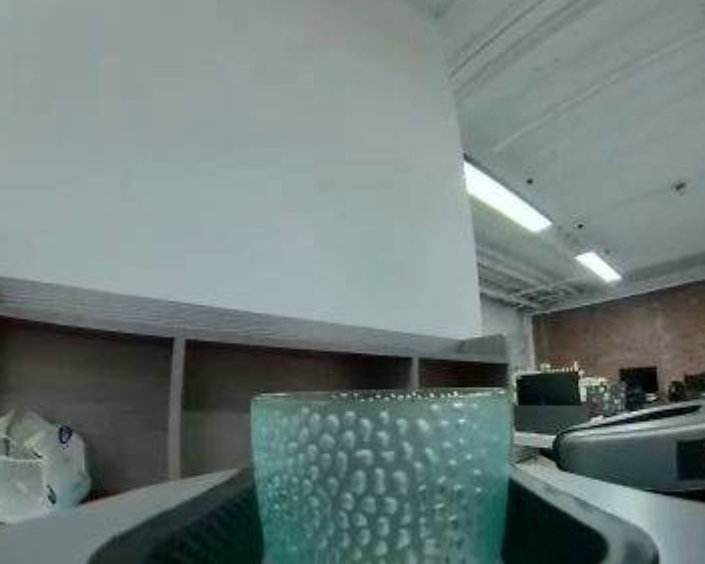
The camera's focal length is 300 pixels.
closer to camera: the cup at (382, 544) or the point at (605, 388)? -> The cup at (382, 544) is the nearer one.
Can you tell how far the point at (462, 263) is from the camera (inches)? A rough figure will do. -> It's roughly 30 inches from the lens.
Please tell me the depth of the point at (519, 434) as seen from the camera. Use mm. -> Estimated at 2140 millimeters.
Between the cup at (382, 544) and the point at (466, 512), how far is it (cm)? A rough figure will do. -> It's about 3 centimeters.
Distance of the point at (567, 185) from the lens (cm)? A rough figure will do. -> I'd estimate 228 centimeters.
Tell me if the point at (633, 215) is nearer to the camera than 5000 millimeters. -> Yes
